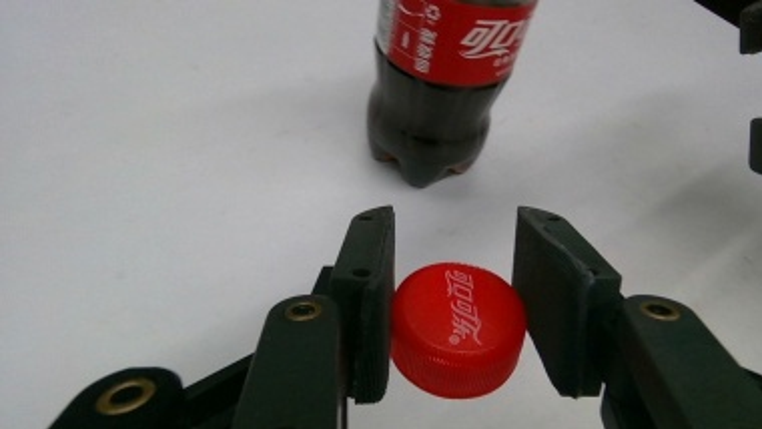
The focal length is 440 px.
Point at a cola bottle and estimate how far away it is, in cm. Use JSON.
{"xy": [448, 41], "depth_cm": 15.7}
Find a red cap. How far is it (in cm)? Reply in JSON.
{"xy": [458, 315], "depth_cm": 9.3}
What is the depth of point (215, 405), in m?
0.069
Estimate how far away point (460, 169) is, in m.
0.234
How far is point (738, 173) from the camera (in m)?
0.290
